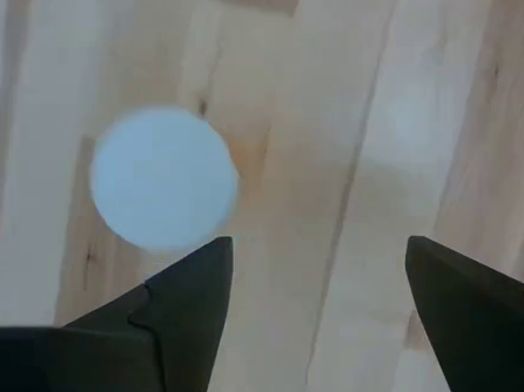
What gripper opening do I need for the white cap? 46 millimetres
